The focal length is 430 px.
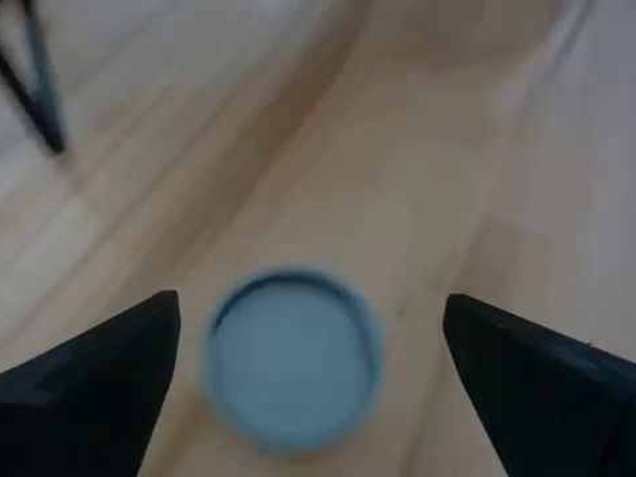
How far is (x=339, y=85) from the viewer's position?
0.274m

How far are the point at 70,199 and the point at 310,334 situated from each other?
0.153 metres

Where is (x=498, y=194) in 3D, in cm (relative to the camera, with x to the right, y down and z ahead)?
(9.4, -2.3, 23.3)

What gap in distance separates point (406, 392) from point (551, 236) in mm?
111

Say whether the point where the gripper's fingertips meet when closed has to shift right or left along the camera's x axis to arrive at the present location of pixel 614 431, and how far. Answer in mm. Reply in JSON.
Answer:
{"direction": "right", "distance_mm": 41}

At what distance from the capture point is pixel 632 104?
10.87 inches

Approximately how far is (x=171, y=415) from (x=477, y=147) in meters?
0.209

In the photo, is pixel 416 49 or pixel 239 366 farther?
pixel 416 49

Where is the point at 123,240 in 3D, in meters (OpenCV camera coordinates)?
(-0.097, 0.001, 0.206)

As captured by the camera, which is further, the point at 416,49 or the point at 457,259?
the point at 416,49

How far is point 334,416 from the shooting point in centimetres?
14.0

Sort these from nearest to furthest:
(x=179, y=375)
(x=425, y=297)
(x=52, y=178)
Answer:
(x=179, y=375), (x=425, y=297), (x=52, y=178)

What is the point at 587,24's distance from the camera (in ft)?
1.051

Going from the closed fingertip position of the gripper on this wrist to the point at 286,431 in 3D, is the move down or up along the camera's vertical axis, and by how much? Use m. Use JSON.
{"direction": "down", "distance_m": 0.042}

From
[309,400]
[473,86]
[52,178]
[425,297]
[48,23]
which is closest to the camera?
[309,400]

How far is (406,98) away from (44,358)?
0.251 m

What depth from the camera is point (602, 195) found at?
0.774ft

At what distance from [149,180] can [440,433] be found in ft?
0.605

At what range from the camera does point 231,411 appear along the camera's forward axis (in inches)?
5.45

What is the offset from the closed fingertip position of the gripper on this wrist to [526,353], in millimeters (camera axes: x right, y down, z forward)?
(37, 1, -29)

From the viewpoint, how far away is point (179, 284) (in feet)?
0.639

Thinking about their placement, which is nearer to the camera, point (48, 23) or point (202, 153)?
point (202, 153)

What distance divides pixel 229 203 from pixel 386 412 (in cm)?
12.4

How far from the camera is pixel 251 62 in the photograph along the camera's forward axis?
284mm

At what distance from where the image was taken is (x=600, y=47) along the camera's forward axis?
30.7 centimetres

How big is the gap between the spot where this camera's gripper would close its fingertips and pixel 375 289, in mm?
93

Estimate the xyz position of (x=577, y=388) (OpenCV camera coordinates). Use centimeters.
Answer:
(4.0, 2.4, 7.0)
